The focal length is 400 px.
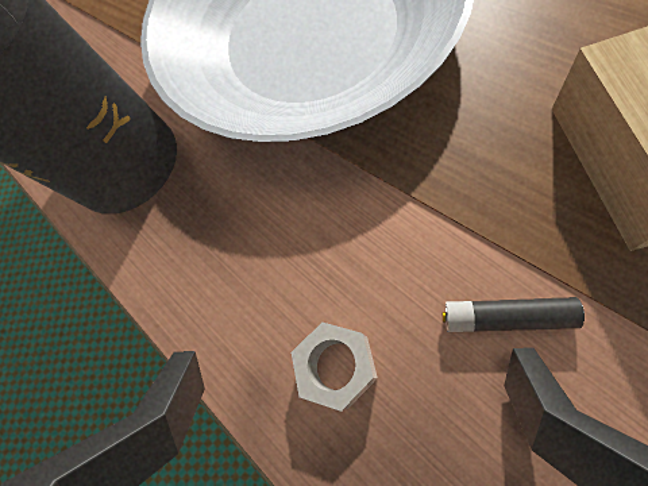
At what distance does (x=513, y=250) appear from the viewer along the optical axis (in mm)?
144

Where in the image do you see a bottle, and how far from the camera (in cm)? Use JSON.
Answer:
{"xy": [41, 101], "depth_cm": 13.6}

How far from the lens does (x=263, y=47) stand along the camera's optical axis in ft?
0.660

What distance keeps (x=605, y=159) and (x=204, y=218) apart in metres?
0.161

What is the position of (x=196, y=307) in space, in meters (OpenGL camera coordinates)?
(-0.052, -0.026, -0.168)

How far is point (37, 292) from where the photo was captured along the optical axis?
120.0 centimetres

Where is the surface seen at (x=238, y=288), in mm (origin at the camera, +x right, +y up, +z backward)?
(-35, -19, -167)

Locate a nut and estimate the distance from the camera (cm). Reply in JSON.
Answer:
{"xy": [311, 359], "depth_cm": 14.0}

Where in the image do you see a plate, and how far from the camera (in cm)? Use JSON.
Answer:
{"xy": [293, 60], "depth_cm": 19.4}

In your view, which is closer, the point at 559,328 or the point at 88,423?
the point at 559,328

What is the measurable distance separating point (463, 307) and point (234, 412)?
92 mm

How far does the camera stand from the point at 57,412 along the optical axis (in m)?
1.060

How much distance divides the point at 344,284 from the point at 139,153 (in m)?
0.103

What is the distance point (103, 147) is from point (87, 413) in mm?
1113

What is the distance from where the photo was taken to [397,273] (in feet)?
0.503

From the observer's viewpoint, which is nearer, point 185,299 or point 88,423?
point 185,299

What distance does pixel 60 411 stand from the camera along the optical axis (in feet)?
3.477

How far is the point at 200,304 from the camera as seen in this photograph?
0.168 m

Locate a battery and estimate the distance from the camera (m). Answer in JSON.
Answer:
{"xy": [513, 315], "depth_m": 0.129}

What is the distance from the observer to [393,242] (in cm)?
15.8
